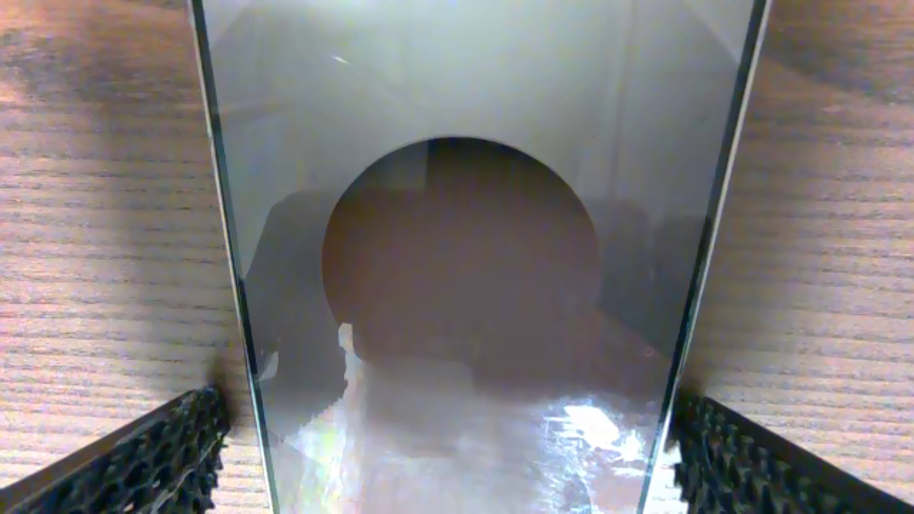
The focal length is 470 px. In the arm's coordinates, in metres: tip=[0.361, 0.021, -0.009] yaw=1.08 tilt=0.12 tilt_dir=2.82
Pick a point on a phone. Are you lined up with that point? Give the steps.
Phone: pixel (474, 147)
Going straight down, the gripper lands at: (456, 421)
Gap right in the picture: about 0.003 m
Gap up in the picture: about 0.055 m
Picture right, in the arm's axes = (cos(yaw), sin(yaw)) = (cos(1.08), sin(1.08)) = (0.471, 0.882)
Picture up, in the arm's axes = (-sin(yaw), cos(yaw)) = (-0.882, 0.471)
Move = gap right * picture right + gap up * picture up = 0.003 * (0.471, 0.882) + 0.055 * (-0.882, 0.471) = (-0.047, 0.029) m
Goal = tip + move = (0.361, 0.021) + (-0.047, 0.029) = (0.314, 0.050) m
Length of the move = sqrt((-0.047)^2 + 0.029^2) = 0.055 m
Lined up (within 0.02 m)? 0.055 >= 0.02, so no
